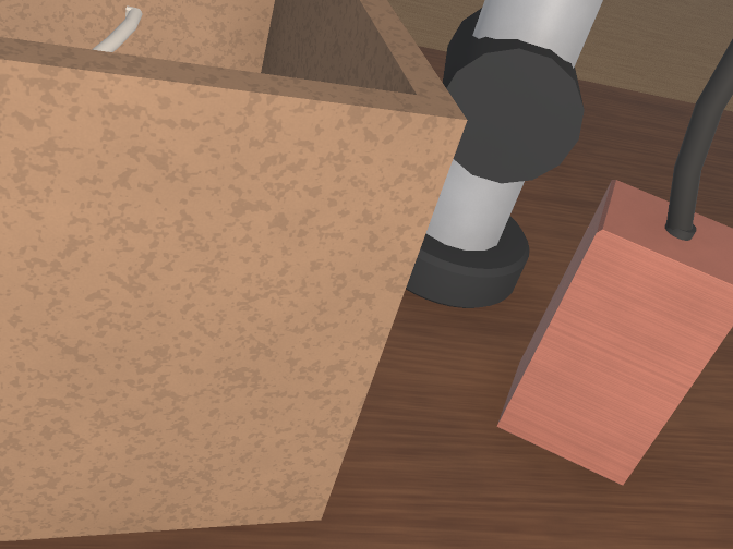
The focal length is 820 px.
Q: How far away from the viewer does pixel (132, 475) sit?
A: Approximately 343 mm.
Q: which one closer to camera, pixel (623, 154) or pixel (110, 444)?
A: Pretty sure it's pixel (110, 444).
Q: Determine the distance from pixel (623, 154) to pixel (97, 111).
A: I get 709 mm.
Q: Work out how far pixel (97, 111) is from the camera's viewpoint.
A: Approximately 238 mm.
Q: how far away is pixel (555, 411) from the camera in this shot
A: Somewhere near 456 mm.
